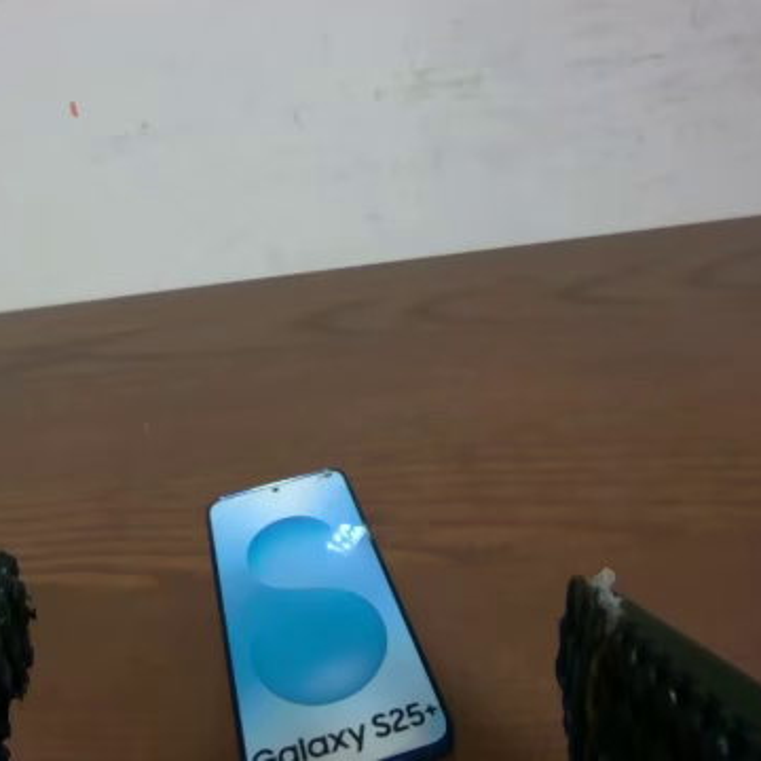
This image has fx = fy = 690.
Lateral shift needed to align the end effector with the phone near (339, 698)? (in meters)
right: 0.015 meters
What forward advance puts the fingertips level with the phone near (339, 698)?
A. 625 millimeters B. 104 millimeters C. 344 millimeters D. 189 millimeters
B.
